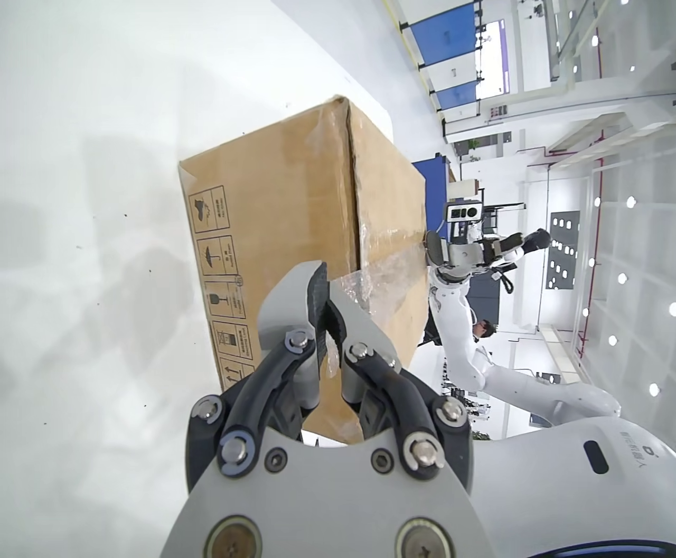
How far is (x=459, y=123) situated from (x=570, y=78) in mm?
2265

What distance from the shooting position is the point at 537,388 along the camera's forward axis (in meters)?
0.58

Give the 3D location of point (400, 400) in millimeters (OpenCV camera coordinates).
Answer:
(20, 32, 69)

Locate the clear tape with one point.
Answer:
(375, 278)

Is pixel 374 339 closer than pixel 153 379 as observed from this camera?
Yes

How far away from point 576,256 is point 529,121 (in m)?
3.32

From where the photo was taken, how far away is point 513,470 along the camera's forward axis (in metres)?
0.43

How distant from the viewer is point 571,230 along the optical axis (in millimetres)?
5707

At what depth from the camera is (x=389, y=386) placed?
0.07 metres

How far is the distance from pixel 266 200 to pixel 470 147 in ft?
26.68

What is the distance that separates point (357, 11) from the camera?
2.27 m

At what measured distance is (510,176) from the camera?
610.3 cm

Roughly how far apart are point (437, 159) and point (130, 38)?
1231mm

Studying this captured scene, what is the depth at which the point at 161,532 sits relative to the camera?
0.19 m

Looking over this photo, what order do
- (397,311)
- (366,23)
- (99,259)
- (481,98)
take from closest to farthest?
(99,259) < (397,311) < (366,23) < (481,98)

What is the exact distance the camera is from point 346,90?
1.725 feet

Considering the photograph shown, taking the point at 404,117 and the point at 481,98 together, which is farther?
the point at 481,98

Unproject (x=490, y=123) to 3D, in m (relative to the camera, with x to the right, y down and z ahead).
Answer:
(3.633, -3.589, 5.425)
